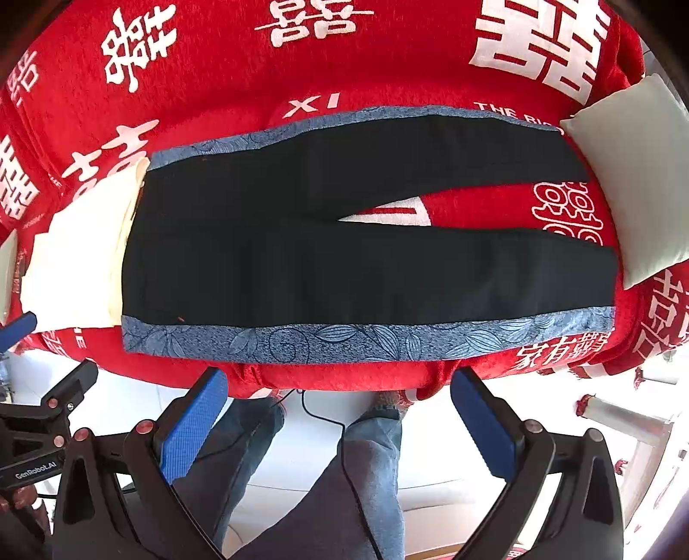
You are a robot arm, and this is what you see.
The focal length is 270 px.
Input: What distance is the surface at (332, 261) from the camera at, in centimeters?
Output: 31.2
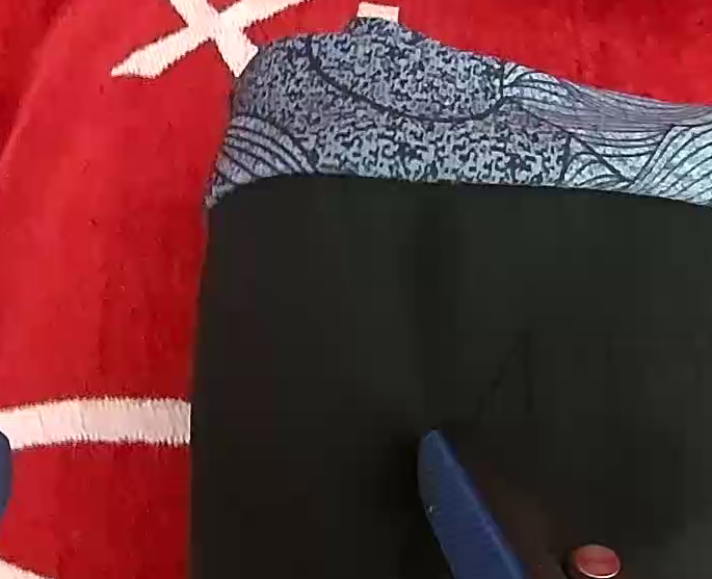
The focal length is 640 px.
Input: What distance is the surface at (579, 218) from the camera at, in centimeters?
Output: 14.5
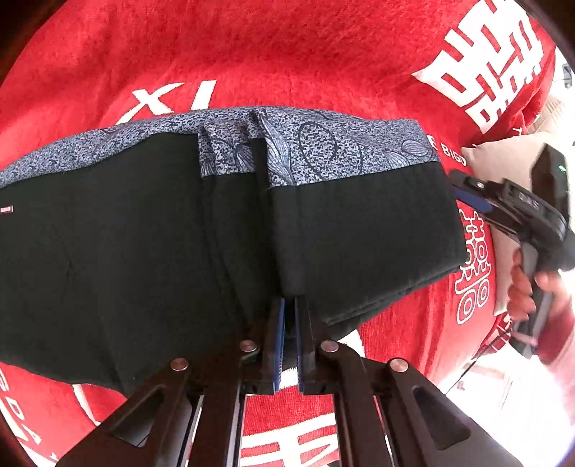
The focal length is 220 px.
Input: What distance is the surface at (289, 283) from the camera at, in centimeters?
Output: 11.8
